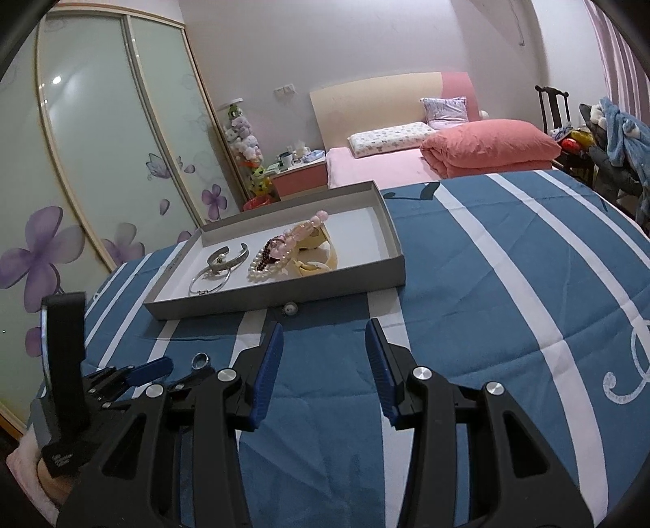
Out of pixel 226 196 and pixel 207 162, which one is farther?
pixel 226 196

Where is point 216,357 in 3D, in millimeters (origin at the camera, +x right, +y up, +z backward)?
(-106, -92, -217)

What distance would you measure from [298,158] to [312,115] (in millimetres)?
420

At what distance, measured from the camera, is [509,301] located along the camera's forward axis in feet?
0.57

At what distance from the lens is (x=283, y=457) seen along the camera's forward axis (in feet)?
0.43

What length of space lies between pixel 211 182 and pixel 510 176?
1.95 m

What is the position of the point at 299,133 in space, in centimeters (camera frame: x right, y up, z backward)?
(-22.7, 115.8, -200.4)

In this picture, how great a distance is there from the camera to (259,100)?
1818mm

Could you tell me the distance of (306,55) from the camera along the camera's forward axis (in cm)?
157.5

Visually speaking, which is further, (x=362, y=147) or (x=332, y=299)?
(x=362, y=147)

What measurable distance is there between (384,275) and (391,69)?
224.2 cm

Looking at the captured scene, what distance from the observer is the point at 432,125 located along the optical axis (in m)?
1.65

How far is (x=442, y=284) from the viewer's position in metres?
0.21

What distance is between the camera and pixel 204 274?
0.35 m

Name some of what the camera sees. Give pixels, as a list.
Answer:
- wardrobe door [56, 79]

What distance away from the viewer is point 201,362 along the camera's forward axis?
214 millimetres

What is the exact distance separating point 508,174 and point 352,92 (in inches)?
73.38

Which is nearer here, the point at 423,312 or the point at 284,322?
the point at 423,312
